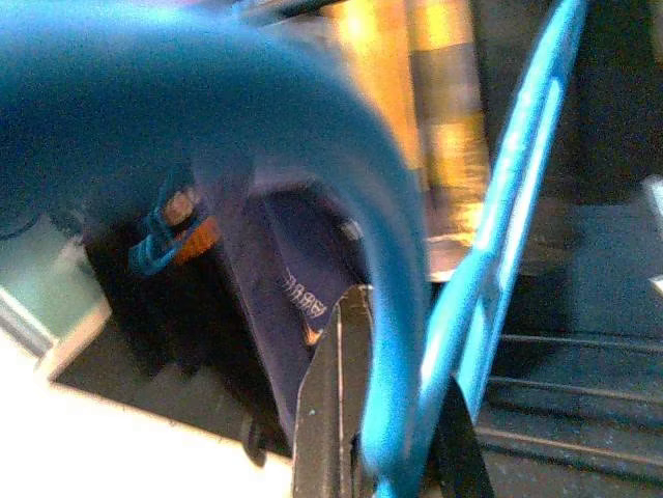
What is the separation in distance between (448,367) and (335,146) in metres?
0.04

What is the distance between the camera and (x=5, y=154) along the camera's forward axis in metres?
0.06

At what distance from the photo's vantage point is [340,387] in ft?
0.23

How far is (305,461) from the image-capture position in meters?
0.06

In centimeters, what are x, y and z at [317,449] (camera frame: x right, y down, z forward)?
(-0.2, 3.3, 6.4)

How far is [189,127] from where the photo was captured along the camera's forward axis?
5.8 cm

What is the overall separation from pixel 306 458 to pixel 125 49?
2.54 inches

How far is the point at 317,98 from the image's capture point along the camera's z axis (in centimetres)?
6.0

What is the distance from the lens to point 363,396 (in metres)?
0.07

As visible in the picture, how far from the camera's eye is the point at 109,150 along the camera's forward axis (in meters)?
0.06

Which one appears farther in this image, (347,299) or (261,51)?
(347,299)

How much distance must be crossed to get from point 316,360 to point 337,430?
17 mm

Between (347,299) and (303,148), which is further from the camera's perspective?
(347,299)

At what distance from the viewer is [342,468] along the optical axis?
0.06 meters

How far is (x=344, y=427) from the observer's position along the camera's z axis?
6.6 centimetres

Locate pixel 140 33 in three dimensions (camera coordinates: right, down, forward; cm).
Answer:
(-2.6, -2.8, 5.6)

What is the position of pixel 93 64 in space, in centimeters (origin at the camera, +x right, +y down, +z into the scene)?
(-3.1, -2.3, 5.4)

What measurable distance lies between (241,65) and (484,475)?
73 mm

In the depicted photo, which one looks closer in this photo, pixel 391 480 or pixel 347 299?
pixel 391 480

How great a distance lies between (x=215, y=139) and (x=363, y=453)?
5.1cm
